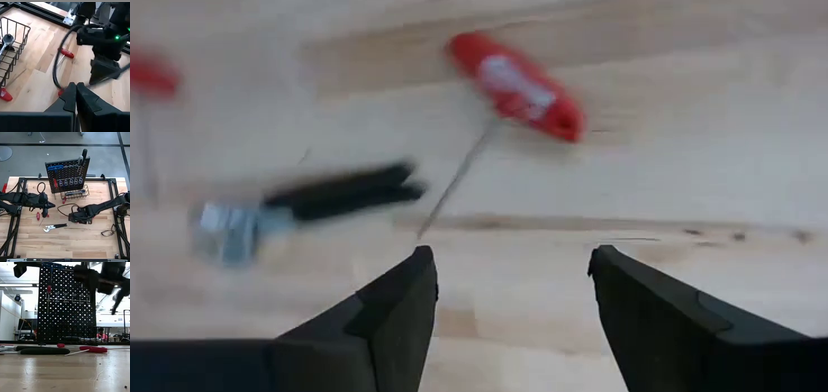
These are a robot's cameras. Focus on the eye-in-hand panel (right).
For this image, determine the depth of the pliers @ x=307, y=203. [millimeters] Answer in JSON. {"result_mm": 237}
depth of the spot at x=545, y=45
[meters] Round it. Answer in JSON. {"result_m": 0.17}
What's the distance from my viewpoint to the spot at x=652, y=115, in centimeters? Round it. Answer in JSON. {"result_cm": 17}
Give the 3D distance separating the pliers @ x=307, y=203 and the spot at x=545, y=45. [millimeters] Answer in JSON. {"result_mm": 176}
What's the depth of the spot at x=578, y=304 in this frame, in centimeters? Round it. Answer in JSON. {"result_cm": 22}
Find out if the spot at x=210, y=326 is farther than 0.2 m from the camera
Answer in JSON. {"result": true}
